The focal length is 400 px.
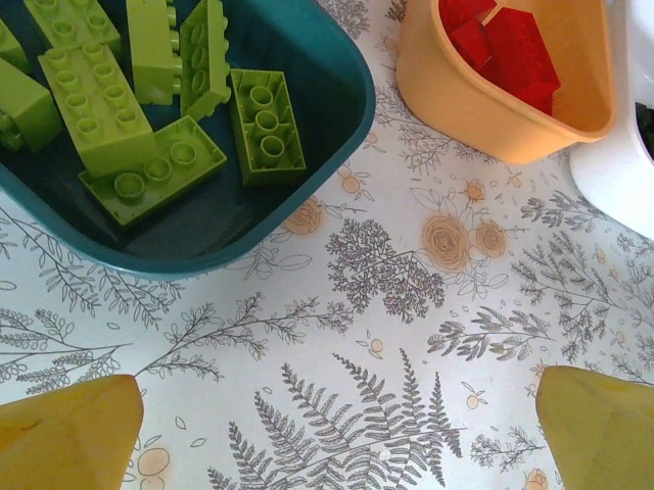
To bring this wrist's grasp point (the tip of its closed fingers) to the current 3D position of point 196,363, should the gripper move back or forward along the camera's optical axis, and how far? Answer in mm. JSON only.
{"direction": "forward", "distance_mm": 99}

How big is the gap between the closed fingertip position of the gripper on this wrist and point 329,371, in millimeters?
128

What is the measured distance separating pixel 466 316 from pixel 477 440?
0.07 m

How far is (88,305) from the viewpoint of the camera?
0.18 meters

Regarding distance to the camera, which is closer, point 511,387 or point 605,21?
point 511,387

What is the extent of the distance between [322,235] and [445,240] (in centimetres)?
9.1

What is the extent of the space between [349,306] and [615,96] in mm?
253

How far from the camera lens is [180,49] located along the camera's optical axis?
9.11 inches

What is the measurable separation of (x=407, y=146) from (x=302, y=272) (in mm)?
127

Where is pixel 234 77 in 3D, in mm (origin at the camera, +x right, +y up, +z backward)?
(-53, 94, -220)

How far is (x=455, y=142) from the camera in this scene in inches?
12.08

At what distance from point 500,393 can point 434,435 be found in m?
0.06

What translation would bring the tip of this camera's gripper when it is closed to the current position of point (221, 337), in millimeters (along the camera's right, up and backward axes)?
(-57, -12, -107)

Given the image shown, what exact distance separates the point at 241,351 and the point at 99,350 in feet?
0.21

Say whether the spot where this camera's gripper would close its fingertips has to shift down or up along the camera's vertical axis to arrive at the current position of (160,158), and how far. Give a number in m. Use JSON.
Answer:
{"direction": "up", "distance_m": 0.078}

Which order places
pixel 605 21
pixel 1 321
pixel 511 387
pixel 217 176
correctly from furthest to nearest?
pixel 605 21 → pixel 511 387 → pixel 217 176 → pixel 1 321

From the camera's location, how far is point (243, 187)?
22.5 cm

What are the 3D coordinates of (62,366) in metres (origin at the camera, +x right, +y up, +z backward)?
(-0.117, -0.053, -0.172)

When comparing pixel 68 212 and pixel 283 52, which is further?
pixel 283 52

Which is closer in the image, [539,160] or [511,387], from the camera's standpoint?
[511,387]

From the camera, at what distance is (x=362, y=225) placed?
253 millimetres

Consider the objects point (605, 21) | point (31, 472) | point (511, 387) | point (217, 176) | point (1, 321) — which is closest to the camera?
point (31, 472)

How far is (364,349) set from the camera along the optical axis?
0.750 feet

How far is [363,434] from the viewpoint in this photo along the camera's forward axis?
21.4 cm

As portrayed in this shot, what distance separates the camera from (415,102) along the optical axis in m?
0.28

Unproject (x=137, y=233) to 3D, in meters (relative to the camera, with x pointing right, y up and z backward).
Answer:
(-0.096, 0.006, -0.197)

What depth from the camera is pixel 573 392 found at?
80mm
